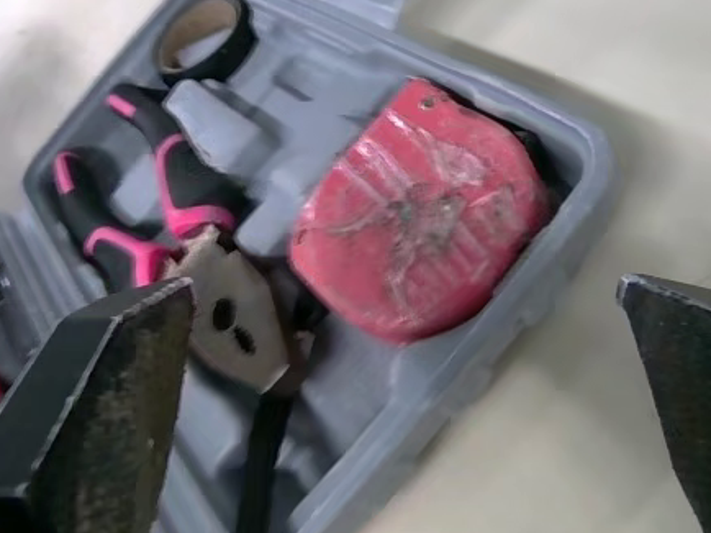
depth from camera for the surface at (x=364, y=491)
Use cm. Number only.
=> 12.7
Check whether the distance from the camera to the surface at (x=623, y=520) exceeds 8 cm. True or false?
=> true
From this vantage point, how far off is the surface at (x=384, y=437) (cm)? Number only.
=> 12.8
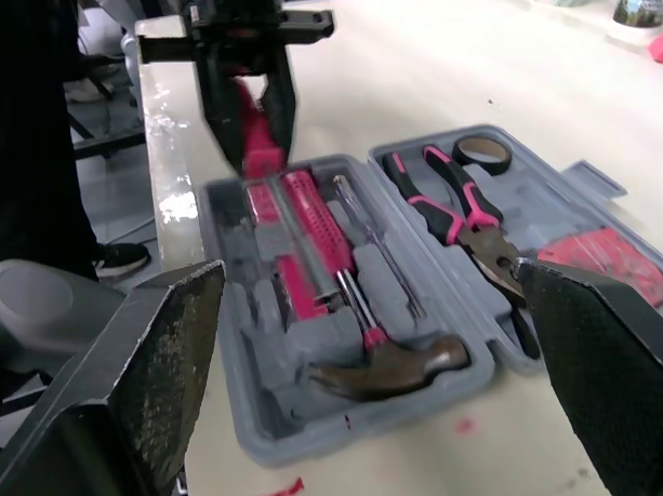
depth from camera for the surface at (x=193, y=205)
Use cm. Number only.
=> 30.9
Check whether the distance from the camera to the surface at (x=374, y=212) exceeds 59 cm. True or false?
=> false
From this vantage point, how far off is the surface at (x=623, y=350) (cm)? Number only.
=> 6.6
